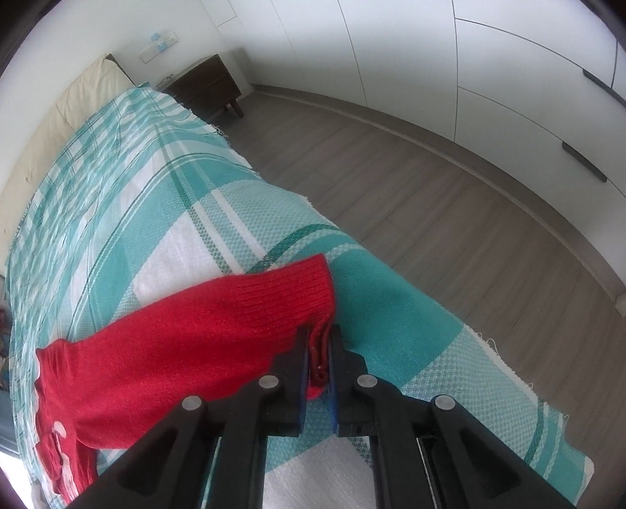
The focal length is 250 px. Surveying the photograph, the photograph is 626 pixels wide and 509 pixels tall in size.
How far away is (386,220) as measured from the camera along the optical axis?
2.338 ft

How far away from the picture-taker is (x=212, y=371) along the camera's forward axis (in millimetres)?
110

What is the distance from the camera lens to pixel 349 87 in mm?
856

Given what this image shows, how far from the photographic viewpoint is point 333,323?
0.112 metres

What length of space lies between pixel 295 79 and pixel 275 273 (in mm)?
1331

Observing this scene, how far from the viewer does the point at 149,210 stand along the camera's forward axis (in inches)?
7.66

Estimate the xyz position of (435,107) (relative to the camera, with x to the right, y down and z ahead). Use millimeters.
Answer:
(374, -466, 612)

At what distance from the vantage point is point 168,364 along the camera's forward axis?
0.355 ft

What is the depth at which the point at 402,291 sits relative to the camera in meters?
0.114

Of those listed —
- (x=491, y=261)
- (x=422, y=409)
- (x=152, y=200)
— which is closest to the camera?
(x=422, y=409)

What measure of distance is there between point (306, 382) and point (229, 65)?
6.343ft

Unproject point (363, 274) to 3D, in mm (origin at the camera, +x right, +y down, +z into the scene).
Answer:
(25, 10, 122)

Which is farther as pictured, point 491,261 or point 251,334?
point 491,261

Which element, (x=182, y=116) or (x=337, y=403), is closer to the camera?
(x=337, y=403)

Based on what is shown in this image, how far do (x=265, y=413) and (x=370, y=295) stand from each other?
7.3 centimetres

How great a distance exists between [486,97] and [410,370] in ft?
2.305

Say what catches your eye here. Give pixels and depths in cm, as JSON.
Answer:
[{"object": "nightstand", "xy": [206, 87], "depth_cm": 107.5}]

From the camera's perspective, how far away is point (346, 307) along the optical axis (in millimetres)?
116
